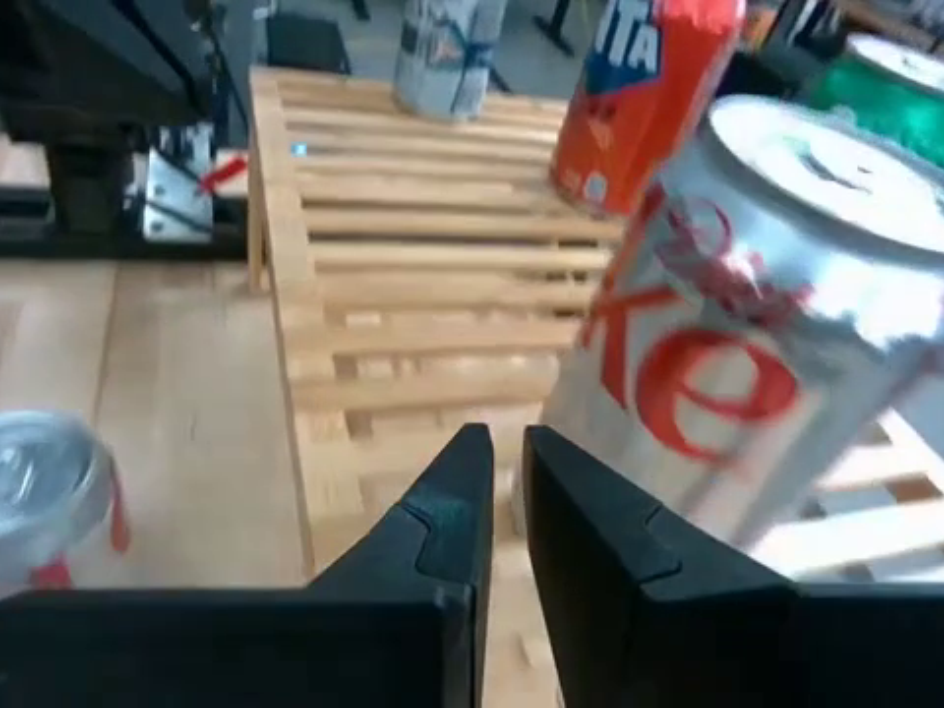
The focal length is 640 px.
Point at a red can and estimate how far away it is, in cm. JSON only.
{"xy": [663, 48], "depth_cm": 28.8}
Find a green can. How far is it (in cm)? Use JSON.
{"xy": [903, 95], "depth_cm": 20.3}
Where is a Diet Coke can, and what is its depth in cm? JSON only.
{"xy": [775, 313], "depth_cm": 11.1}
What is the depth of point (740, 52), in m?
3.210
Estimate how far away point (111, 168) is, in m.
0.451
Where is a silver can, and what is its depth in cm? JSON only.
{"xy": [16, 520], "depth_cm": 20.7}
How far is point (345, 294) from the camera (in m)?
0.254
